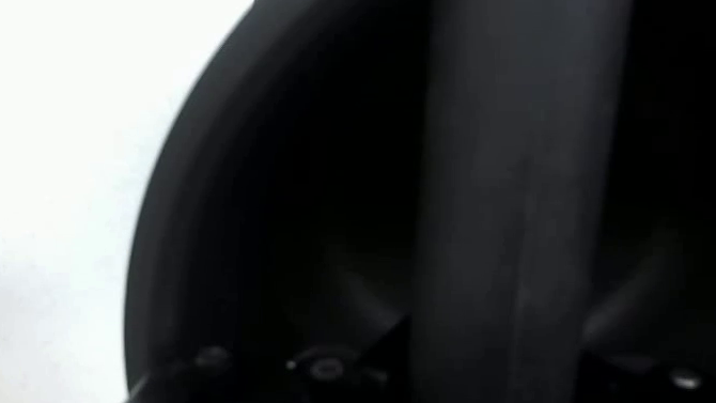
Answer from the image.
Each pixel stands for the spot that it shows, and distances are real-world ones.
| Euclidean distance point (0, 39) to point (51, 257) | 0.13 meters |
| depth reading for point (86, 316) | 0.48 meters |
| camera-to-point (22, 250) distance | 0.46 meters |
| distance from camera to point (157, 137) | 0.44 meters |
| spatial distance point (22, 250) to point (169, 73) | 0.15 meters |
